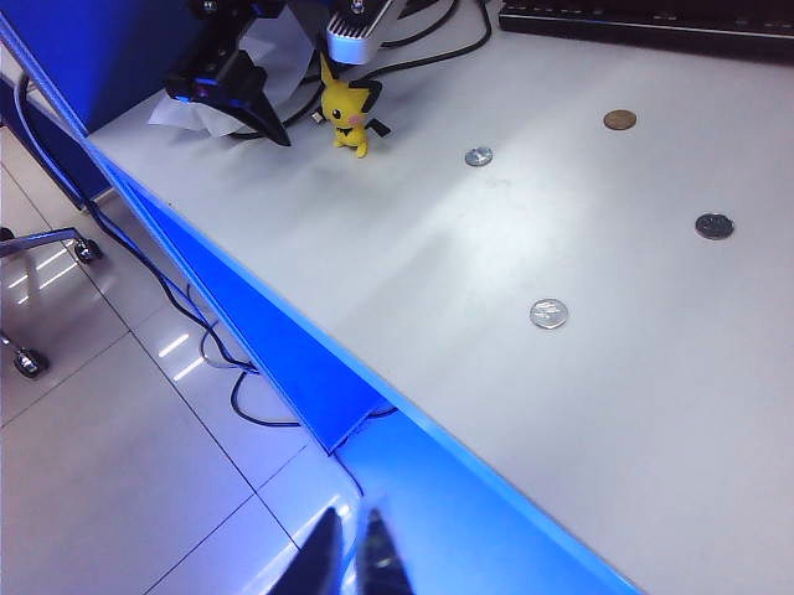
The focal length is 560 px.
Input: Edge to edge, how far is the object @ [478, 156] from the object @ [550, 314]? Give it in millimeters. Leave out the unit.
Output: 123
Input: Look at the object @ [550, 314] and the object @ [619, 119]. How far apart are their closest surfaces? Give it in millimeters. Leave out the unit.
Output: 145
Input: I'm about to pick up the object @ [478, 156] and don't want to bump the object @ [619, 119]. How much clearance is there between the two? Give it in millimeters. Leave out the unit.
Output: 76
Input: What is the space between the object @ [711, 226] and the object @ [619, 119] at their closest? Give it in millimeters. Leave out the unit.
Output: 89
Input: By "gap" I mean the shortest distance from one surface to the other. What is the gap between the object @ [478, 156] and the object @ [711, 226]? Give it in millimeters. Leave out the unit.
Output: 135
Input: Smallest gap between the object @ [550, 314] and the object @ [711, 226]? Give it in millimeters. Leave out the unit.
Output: 85
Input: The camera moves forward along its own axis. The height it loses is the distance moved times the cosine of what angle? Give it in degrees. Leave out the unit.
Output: 40
